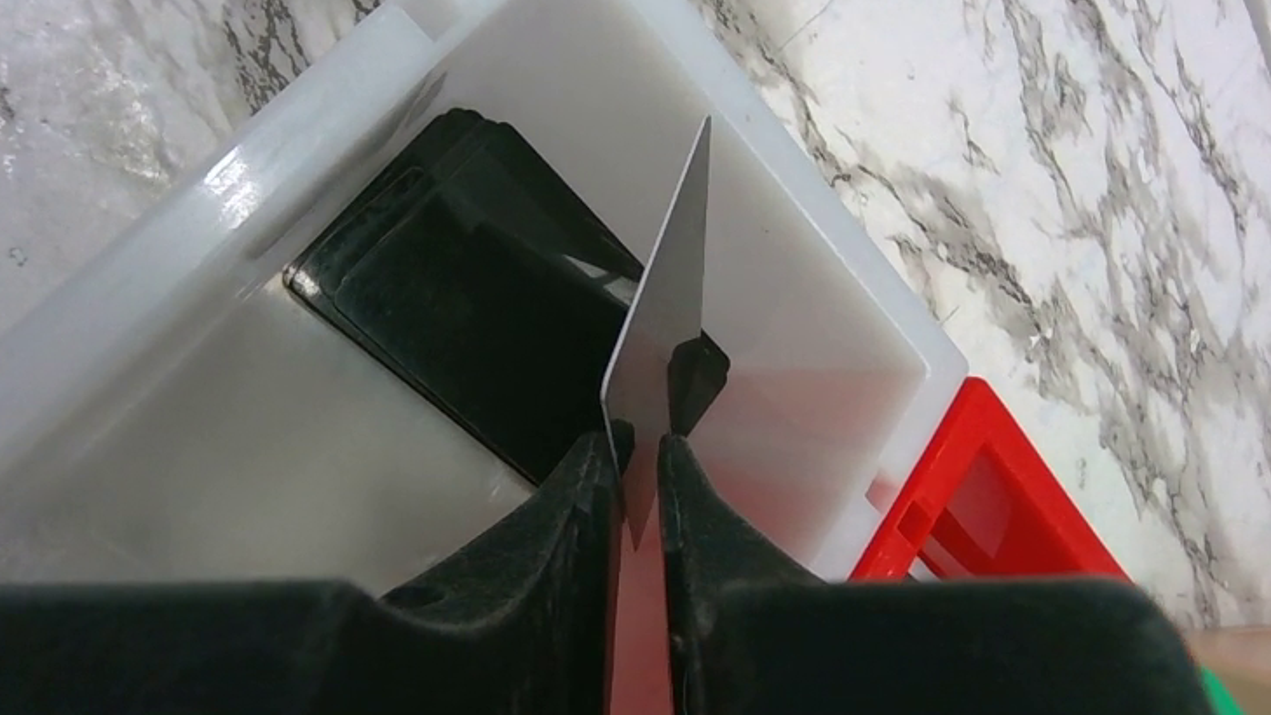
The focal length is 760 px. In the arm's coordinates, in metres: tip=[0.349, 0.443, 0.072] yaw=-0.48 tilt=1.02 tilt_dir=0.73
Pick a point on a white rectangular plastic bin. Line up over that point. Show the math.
White rectangular plastic bin: at (175, 436)
Where the gripper would land: (547, 436)
Gap right in the picture ≈ -0.080 m
Gap up in the picture ≈ 0.002 m
Picture right, in the arm's axes = (cos(yaw), sin(yaw)) = (cos(-0.48), sin(-0.48)) = (0.887, -0.462)
Picture up, in the arm's axes = (-sin(yaw), cos(yaw)) = (0.462, 0.887)
Move = gap right × picture right + gap up × picture up = -0.080 × (0.887, -0.462) + 0.002 × (0.462, 0.887) = (-0.070, 0.039) m
Target = tip + move = (0.349, 0.443) + (-0.070, 0.039) = (0.279, 0.482) m
Length of the move = √((-0.070)² + 0.039²) = 0.080 m
Lined up to begin with (within 0.02 m)? 0.080 ≥ 0.02, so no
